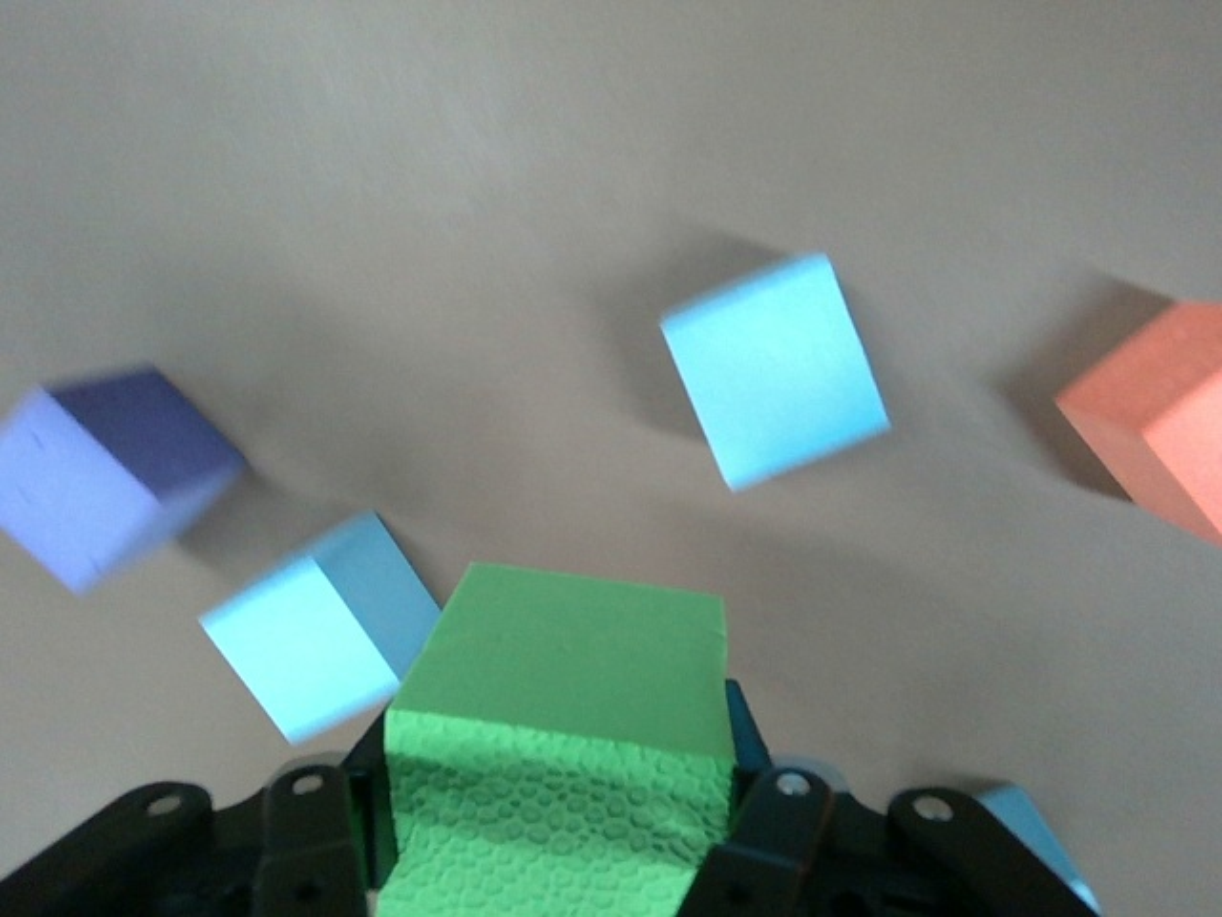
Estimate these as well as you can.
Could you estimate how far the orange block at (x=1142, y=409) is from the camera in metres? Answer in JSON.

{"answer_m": 0.258}

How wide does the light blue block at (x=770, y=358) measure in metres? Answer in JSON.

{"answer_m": 0.059}

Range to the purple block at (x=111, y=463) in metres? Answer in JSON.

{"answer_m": 0.279}

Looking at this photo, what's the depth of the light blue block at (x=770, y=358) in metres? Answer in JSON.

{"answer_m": 0.252}

